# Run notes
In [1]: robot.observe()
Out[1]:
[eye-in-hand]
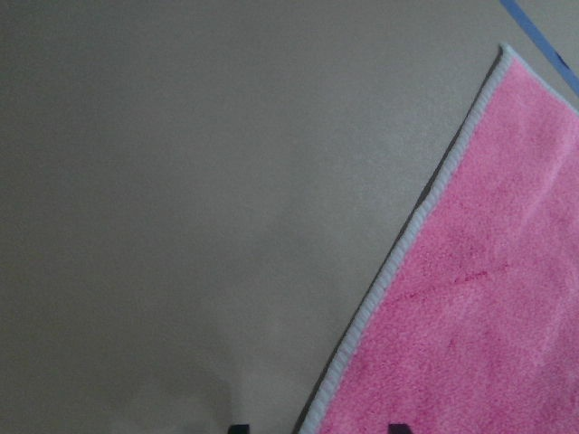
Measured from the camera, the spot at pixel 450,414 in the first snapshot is 20.0 cm away.
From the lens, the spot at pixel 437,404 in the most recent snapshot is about 19.8 cm away.
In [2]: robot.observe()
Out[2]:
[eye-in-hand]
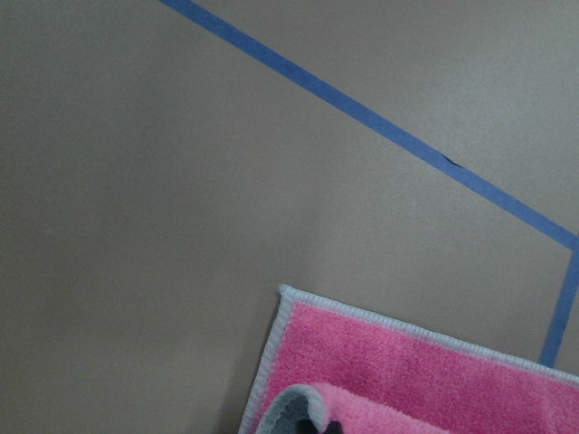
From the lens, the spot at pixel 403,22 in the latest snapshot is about 25.9 cm away.
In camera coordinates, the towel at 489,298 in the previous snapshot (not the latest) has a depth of 21.5 cm.
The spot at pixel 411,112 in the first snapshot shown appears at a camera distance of 21.3 cm.
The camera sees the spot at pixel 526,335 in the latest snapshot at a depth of 23.6 cm.
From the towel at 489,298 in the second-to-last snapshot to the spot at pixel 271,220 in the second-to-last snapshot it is 12.2 cm.
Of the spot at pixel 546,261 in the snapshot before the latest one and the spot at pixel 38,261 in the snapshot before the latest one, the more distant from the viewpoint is the spot at pixel 546,261 in the snapshot before the latest one.
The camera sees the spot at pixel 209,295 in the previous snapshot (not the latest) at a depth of 16.8 cm.
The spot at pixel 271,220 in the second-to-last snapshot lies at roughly 18.0 cm from the camera.
